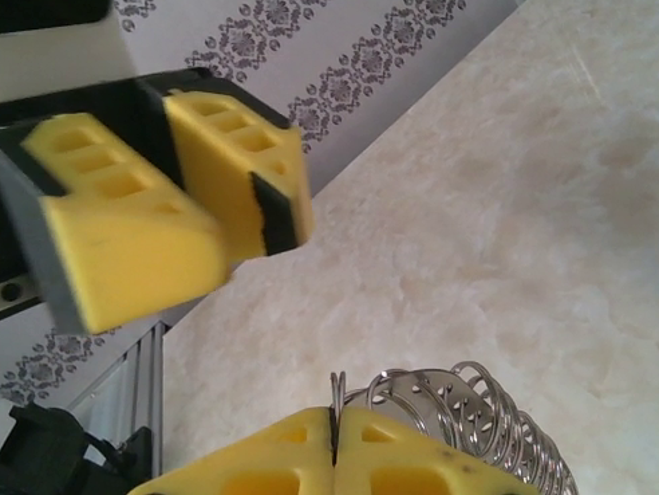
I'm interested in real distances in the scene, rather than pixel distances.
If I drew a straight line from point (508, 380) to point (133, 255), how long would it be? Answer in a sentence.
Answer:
The segment joining point (508, 380) and point (133, 255) has a length of 29.0 centimetres.
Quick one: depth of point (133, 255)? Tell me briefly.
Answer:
Measured from the camera, point (133, 255) is 11.3 centimetres away.
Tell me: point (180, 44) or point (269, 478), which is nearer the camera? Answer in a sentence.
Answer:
Of the two, point (180, 44) and point (269, 478), the one nearest the camera is point (269, 478).
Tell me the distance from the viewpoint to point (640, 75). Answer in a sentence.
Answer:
Relative to the camera, point (640, 75) sits at a depth of 44.9 centimetres.
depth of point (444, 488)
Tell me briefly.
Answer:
The camera sees point (444, 488) at a depth of 7.0 centimetres.
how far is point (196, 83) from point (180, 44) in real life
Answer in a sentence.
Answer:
A string stretched from point (180, 44) to point (196, 83) would measure 54.5 centimetres.
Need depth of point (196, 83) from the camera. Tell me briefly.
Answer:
Point (196, 83) is at a depth of 16.8 centimetres.
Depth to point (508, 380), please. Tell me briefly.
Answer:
Point (508, 380) lies at roughly 34.1 centimetres from the camera.
